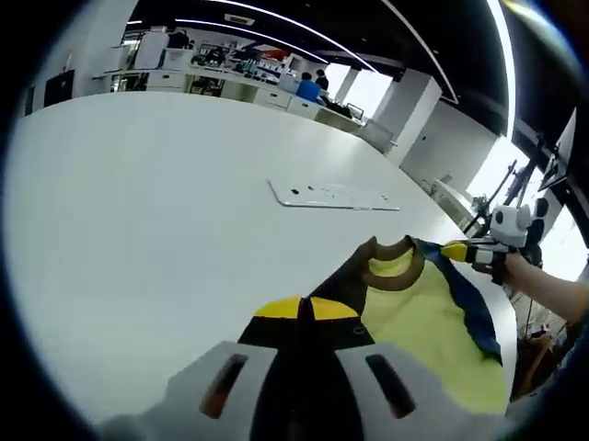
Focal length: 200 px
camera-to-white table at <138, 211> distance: 13.3 centimeters.
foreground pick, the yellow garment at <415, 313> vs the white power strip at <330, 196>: The yellow garment.
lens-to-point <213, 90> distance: 331.2 centimeters.
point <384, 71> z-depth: 418.8 centimeters.
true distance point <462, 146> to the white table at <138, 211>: 545.3 centimeters.
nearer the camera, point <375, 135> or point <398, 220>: Point <398, 220>.
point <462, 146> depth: 334.6 centimeters.
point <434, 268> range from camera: 22.8 centimeters.
